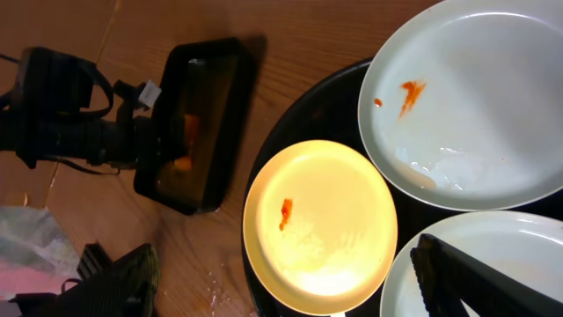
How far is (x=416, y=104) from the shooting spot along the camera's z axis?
0.28 m

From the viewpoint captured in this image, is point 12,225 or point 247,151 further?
point 12,225

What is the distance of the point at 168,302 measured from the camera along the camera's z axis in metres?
0.45

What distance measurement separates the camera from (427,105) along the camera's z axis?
277 millimetres

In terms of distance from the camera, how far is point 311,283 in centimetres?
31.5

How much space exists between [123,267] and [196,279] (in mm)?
385

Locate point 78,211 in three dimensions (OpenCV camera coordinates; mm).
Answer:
(-484, 132, 684)

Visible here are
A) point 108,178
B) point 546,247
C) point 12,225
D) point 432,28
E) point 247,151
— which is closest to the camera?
point 546,247

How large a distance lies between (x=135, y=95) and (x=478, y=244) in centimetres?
44.1

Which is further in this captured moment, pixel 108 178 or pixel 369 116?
pixel 108 178

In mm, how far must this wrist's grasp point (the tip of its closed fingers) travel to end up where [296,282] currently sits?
255

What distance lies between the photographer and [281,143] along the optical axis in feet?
1.20

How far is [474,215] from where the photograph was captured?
0.762 ft

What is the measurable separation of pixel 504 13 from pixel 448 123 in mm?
98

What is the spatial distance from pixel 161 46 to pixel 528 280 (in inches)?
27.09

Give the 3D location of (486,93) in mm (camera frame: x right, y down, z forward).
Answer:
(184, -56, 250)

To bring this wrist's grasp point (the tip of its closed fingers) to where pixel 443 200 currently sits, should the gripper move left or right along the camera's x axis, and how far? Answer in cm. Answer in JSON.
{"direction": "right", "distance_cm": 14.7}

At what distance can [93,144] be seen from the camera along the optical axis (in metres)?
0.35

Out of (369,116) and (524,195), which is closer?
(524,195)

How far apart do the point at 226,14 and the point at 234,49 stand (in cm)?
10.5

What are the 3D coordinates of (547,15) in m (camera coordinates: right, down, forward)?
(0.208, -0.110, 0.220)

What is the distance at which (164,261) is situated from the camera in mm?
470

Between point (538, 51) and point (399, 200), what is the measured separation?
0.541 feet

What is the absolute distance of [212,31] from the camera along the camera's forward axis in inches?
20.59

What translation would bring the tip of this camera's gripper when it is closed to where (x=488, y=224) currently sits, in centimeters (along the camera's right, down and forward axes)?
(17.1, 2.0, 13.6)

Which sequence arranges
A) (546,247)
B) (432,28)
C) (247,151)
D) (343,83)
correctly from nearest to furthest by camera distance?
(546,247) → (432,28) → (343,83) → (247,151)

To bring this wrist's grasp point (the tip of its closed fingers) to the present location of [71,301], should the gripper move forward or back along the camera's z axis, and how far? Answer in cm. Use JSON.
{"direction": "back", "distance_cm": 3.4}
